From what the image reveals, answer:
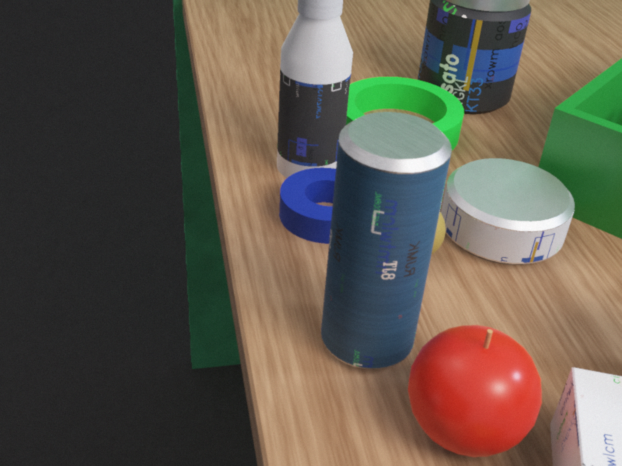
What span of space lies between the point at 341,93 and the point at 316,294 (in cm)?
15.0

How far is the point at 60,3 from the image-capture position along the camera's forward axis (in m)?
2.503

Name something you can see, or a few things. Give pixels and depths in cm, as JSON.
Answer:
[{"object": "can", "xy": [382, 236], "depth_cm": 35.6}]

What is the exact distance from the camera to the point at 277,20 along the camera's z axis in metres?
0.816

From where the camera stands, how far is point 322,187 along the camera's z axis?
1.754 feet

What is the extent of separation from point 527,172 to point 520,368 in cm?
21.2

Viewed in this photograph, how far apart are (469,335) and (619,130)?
0.222m

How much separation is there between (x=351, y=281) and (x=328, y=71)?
0.186 m

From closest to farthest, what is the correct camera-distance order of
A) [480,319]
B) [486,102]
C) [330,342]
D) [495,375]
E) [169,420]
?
1. [495,375]
2. [330,342]
3. [480,319]
4. [486,102]
5. [169,420]

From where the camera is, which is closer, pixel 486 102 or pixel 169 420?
pixel 486 102

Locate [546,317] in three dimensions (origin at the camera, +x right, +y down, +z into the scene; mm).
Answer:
(143, 51, 458)

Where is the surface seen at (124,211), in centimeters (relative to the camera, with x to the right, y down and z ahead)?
(-39.2, -4.5, 158.8)

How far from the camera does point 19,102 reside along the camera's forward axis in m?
1.941

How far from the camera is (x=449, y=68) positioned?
0.642 m

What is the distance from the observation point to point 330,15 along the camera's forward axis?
0.496 metres

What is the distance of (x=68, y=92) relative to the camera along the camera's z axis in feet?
6.575

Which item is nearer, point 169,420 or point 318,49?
point 318,49

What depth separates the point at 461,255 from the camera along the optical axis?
0.502m
